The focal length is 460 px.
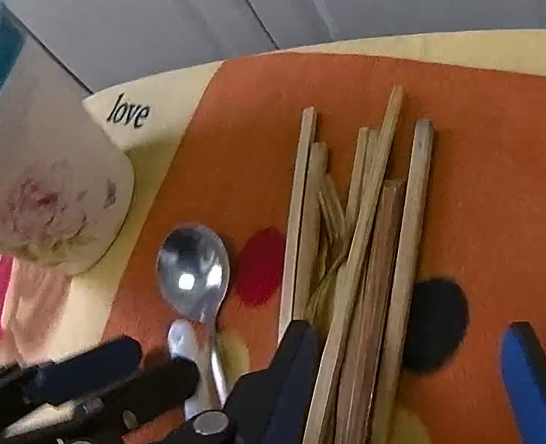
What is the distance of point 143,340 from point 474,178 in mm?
176

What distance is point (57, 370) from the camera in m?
0.184

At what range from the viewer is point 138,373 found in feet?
0.529

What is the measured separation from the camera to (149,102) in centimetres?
32.0

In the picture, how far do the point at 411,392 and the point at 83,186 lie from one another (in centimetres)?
19.6

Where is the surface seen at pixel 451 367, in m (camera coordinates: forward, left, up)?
(0.146, -0.060, -0.051)

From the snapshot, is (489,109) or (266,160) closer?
(489,109)

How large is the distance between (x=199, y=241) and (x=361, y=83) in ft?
0.363

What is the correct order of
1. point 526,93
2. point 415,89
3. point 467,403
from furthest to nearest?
1. point 415,89
2. point 526,93
3. point 467,403

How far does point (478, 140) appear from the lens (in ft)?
0.581

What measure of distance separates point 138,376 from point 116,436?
29 mm

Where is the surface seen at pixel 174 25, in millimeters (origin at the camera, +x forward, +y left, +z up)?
(629, 158, 280)

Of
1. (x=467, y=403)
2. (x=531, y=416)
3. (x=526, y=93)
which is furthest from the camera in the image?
(x=526, y=93)

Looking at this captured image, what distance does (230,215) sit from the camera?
22.9 centimetres

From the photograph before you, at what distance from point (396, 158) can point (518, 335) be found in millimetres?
111

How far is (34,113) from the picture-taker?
0.207 metres

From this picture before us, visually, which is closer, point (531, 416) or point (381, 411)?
point (531, 416)

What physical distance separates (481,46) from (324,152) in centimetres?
9.4

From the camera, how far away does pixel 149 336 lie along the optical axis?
0.224m

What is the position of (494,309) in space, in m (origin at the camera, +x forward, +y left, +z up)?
(0.147, -0.076, -0.031)

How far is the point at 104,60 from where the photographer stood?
2.478ft

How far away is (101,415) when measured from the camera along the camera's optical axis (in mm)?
134

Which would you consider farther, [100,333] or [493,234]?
[100,333]
